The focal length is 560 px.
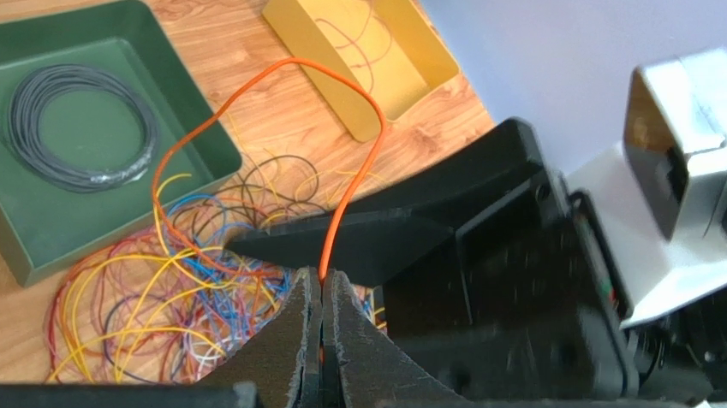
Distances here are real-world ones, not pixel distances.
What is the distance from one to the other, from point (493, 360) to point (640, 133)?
79 millimetres

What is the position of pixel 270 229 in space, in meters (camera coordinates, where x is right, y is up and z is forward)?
(-0.037, -0.010, 0.214)

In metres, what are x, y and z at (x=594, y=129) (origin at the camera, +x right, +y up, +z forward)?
(0.330, 0.107, 0.824)

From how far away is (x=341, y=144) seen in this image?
2.124 feet

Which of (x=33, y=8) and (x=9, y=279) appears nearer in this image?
(x=9, y=279)

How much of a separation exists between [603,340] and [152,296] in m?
0.39

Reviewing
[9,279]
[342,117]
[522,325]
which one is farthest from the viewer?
[342,117]

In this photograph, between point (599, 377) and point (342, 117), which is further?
point (342, 117)

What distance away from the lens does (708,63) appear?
0.16 m

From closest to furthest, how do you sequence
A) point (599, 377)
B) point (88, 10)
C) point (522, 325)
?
point (599, 377), point (522, 325), point (88, 10)

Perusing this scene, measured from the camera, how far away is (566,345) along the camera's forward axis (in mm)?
157

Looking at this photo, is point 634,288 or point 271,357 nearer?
point 271,357

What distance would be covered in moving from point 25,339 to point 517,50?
0.74 metres

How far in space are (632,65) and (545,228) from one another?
2.211 ft

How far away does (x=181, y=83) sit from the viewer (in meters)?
0.50

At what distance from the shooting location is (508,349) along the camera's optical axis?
0.17 metres

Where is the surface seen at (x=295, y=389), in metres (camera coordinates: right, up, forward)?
(-0.009, -0.024, 0.071)

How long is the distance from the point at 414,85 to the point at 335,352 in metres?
0.71

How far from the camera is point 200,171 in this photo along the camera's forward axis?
1.716ft

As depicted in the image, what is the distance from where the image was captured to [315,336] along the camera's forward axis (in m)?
0.10

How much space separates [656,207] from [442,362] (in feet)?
0.26

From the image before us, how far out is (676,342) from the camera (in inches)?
8.20

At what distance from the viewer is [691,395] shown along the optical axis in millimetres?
210
